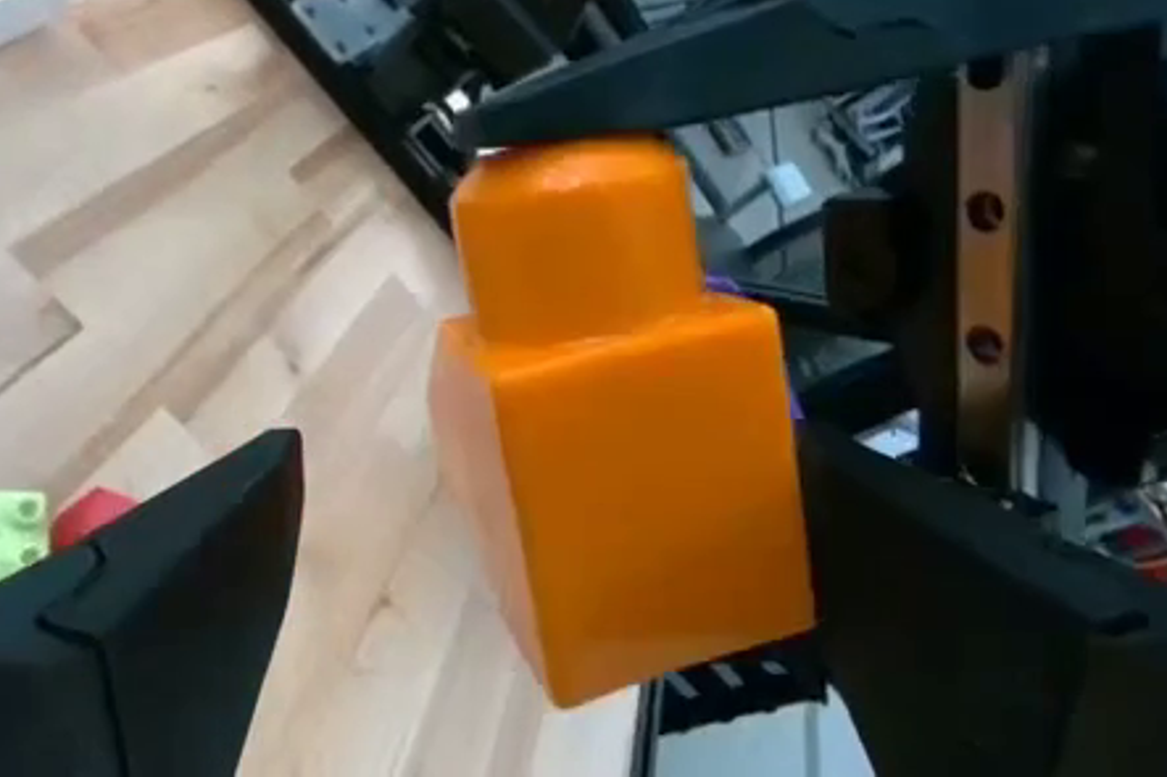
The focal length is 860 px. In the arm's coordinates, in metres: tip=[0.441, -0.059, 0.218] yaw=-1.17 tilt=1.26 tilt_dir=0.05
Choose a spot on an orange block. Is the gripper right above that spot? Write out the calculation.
Orange block: pixel (625, 409)
Going straight down, the gripper lands at: (539, 459)
Gap right in the image ≈ -0.013 m (as if seen from straight overhead; perspective puts the point's pixel right of the landing spot)
Gap up in the image ≈ -0.010 m (as if seen from straight overhead; perspective puts the point's pixel above the landing spot)
Image right, in the arm's axes = (cos(yaw), sin(yaw)) = (cos(-1.17), sin(-1.17)) = (0.390, -0.921)
Image up, in the arm's axes = (-sin(yaw), cos(yaw)) = (0.921, 0.390)
Move = gap right × image right + gap up × image up = -0.013 × (0.390, -0.921) + (-0.010) × (0.921, 0.390) = (-0.014, 0.008) m
Goal = tip + move = (0.441, -0.059) + (-0.014, 0.008) = (0.427, -0.051) m
Distance to move = √((-0.014)² + 0.008²) = 0.016 m
Lined up (within 0.02 m)? 0.016 < 0.02, so yes
